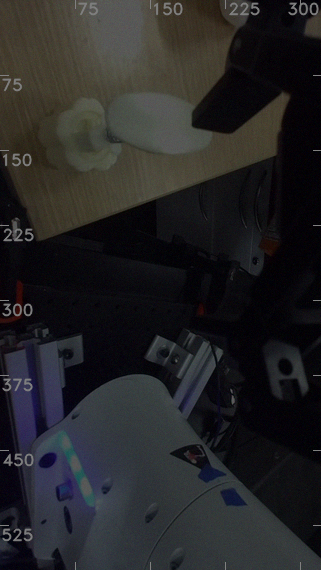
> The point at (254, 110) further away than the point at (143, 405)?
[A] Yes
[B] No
[B] No
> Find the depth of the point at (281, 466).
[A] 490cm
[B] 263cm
[B] 263cm
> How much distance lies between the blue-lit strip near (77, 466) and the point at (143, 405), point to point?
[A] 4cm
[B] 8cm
[B] 8cm
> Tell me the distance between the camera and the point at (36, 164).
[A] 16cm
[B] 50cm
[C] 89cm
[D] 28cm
[D] 28cm
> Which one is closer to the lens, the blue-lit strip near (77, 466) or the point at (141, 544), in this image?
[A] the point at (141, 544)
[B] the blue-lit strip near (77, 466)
[A] the point at (141, 544)
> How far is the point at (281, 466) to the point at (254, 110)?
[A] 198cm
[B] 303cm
[B] 303cm
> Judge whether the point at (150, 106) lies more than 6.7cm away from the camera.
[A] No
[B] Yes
[B] Yes
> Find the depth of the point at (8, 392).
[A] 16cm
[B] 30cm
[B] 30cm
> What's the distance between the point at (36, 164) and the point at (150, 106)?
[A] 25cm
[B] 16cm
[B] 16cm
